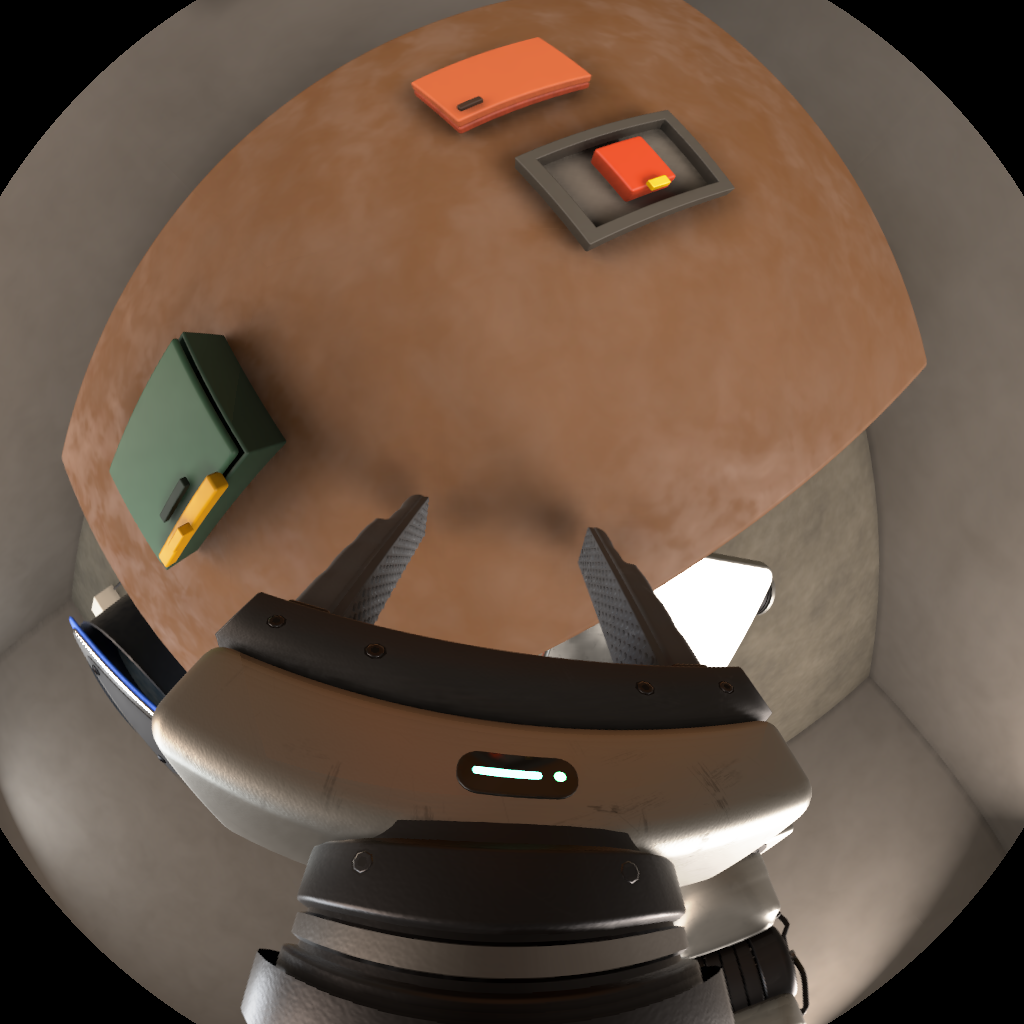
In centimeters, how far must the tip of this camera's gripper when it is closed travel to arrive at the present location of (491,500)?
2.1

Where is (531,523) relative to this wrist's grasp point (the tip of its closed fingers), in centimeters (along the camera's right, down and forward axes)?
(1.6, -0.4, 1.3)

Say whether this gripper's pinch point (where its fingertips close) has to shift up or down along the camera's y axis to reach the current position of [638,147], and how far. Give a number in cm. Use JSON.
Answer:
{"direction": "up", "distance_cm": 22.2}

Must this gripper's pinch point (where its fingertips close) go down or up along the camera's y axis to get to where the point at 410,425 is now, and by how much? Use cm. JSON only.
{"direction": "up", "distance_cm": 6.1}

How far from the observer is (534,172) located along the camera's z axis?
0.137 meters

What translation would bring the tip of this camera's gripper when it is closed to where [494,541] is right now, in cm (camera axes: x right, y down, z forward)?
(-0.7, 0.7, 1.7)

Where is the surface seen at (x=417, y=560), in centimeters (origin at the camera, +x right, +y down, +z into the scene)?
(-6.2, 3.2, 22.9)

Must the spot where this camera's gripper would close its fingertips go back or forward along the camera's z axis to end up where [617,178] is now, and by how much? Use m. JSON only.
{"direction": "back", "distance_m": 0.072}

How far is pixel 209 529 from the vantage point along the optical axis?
0.703 feet

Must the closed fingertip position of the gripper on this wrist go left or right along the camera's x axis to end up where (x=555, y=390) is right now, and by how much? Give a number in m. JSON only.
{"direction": "right", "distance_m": 0.028}

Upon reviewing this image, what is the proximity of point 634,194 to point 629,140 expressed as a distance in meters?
0.041

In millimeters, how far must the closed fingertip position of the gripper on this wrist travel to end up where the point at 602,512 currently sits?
61

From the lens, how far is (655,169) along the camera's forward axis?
12.9 centimetres

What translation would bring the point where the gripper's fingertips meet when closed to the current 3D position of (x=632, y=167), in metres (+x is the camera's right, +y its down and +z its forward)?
(0.071, -0.205, -0.078)

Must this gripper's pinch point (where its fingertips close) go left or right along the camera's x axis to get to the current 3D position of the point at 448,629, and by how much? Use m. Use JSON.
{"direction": "left", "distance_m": 0.042}

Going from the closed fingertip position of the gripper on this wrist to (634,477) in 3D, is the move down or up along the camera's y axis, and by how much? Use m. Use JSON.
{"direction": "up", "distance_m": 0.032}

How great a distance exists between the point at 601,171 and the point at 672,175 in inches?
1.66

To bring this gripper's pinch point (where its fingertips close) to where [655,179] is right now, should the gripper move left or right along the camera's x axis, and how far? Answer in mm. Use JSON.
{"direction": "right", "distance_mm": 83}

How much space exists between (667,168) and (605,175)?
0.038 m

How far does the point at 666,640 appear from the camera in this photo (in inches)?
4.21
